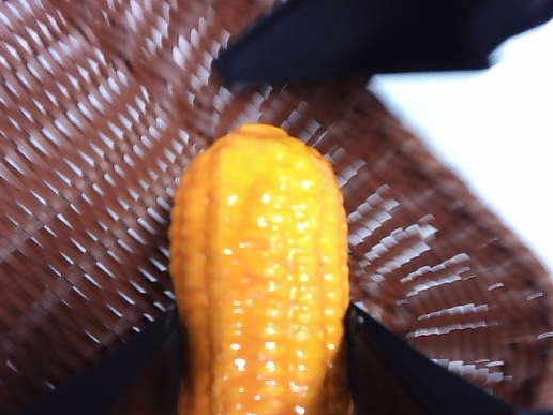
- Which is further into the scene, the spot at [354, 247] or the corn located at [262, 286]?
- My answer is the spot at [354, 247].
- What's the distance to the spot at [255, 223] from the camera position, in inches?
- Looks like 4.5 in.
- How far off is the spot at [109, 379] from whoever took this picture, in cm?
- Roughly 8.9 cm from the viewpoint.
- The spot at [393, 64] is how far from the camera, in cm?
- It's 15.4 cm away.
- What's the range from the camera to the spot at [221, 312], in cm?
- The spot at [221, 312] sits about 11.2 cm away.
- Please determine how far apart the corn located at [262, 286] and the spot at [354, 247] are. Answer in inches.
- The distance is about 4.9 in.
